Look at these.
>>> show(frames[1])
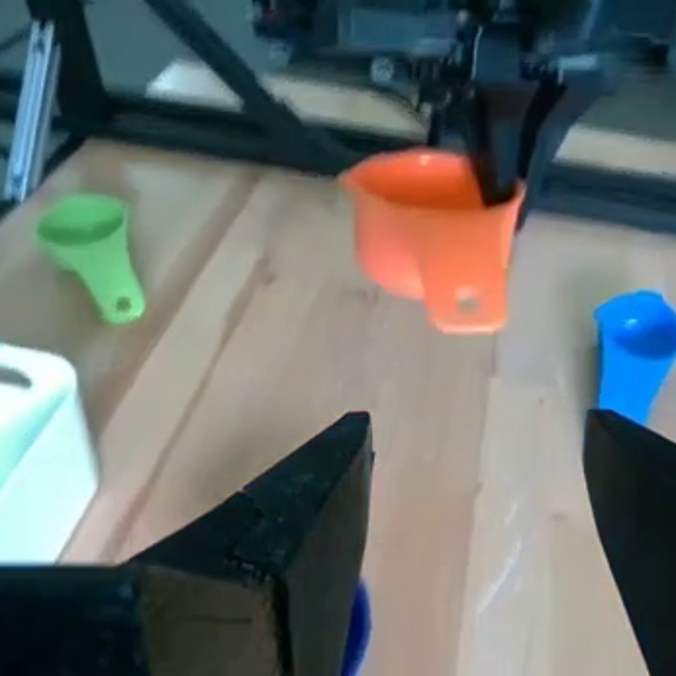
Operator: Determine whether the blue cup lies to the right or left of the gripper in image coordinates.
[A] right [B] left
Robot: [A] right
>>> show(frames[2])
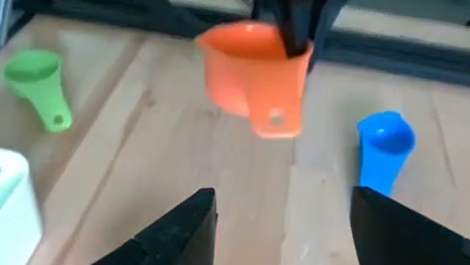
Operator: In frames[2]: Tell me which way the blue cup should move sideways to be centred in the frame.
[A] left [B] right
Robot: [A] left
